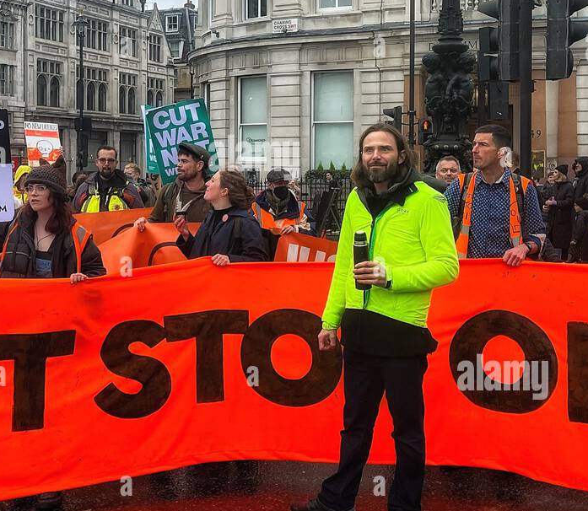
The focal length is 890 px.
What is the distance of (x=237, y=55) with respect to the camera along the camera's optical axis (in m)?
29.4

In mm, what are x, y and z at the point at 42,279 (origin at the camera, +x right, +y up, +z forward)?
(-1472, -140, 5151)

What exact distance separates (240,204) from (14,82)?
58736mm

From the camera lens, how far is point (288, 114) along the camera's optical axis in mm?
28313

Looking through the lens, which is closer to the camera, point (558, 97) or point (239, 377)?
point (239, 377)

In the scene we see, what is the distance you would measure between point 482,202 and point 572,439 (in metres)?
1.75

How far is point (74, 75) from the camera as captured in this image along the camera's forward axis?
217ft

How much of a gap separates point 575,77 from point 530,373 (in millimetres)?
21852

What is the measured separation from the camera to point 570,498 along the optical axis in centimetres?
533

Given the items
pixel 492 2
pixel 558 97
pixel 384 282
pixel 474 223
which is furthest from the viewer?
pixel 558 97

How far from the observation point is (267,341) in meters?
5.57

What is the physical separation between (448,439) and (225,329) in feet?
4.94

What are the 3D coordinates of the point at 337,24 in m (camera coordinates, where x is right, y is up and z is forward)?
(1.35, 7.26, 27.48)

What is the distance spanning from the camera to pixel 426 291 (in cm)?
463

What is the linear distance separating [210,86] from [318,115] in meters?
4.54

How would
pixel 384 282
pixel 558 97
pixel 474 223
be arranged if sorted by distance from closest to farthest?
pixel 384 282 < pixel 474 223 < pixel 558 97

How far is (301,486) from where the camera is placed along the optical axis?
5447mm

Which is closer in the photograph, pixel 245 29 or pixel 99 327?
pixel 99 327

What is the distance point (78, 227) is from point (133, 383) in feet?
3.33

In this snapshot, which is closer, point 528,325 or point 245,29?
point 528,325

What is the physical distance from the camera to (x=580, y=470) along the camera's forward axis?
17.2ft

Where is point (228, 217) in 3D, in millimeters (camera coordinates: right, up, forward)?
(-474, 277, 6356)

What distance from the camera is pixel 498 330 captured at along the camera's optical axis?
5.50 meters
